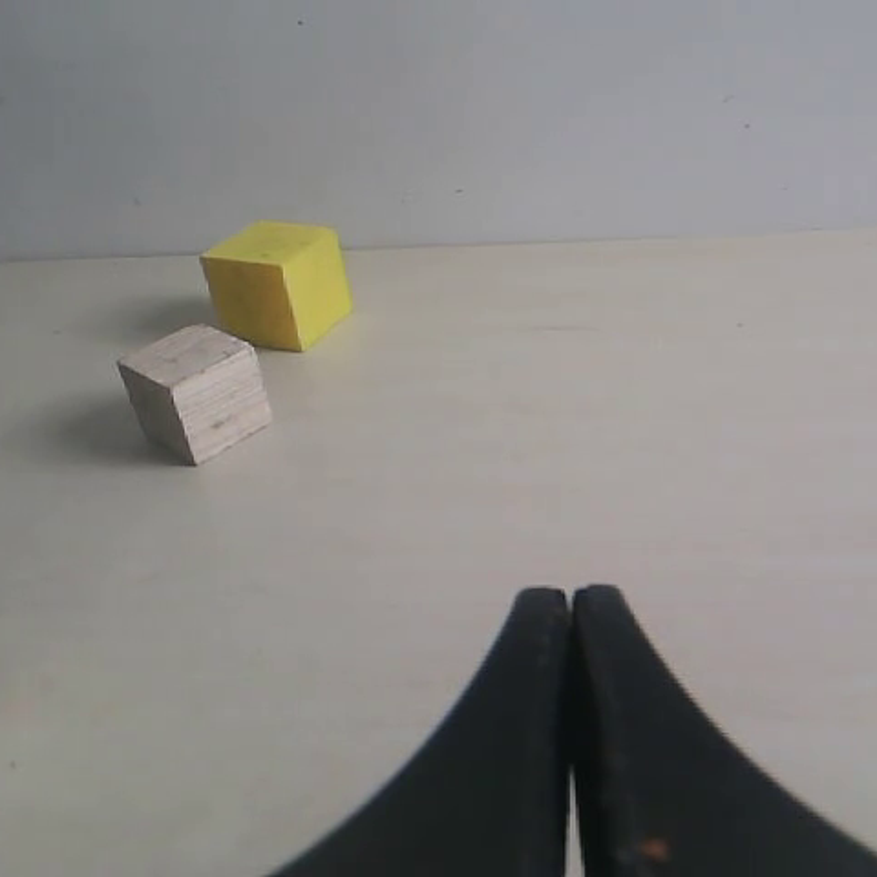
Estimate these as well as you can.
How far forward is the large pale wood cube @ column 192, row 384, measured from the fingertips along where the gripper points? Reply in plain English.
Answer: To be level with the large pale wood cube @ column 192, row 384, the gripper must still advance 13.1 in.
Gripper needs to go left or right to reach the large pale wood cube @ column 192, row 384? Reply in plain English.
Answer: The large pale wood cube @ column 192, row 384 is positioned to the gripper's left.
